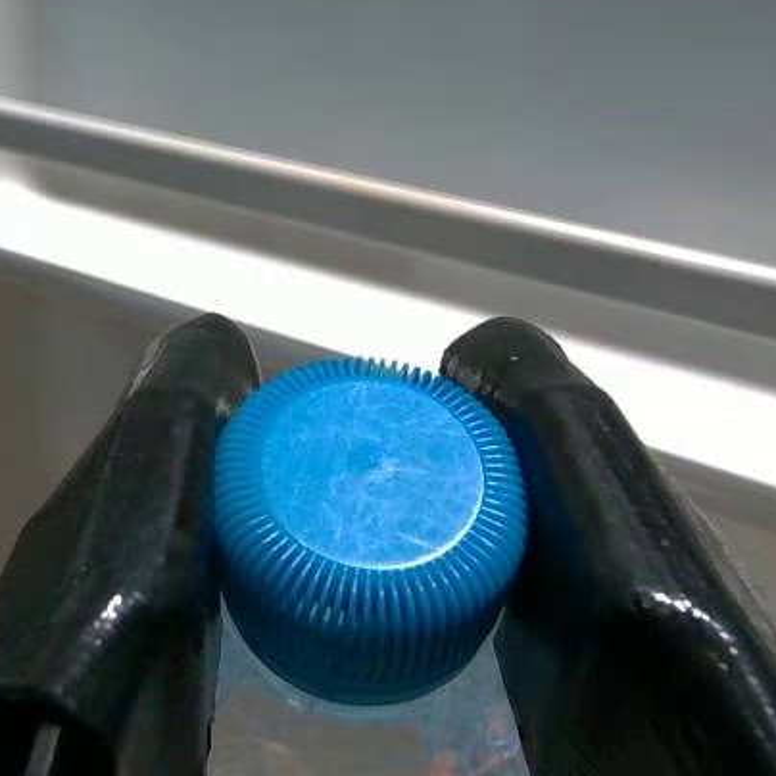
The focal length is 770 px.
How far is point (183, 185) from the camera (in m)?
0.201
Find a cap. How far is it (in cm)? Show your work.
Location: (369, 519)
Endpoints: (370, 362), (370, 705)
Apparent size = 705 − 362 = 343 px
Physical size ≈ 3.1 cm
Distance from the camera = focal length × physical size ÷ apparent size = 770 × 3.1 ÷ 343 = 7.0 cm
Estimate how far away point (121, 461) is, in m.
0.068
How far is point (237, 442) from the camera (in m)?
0.072
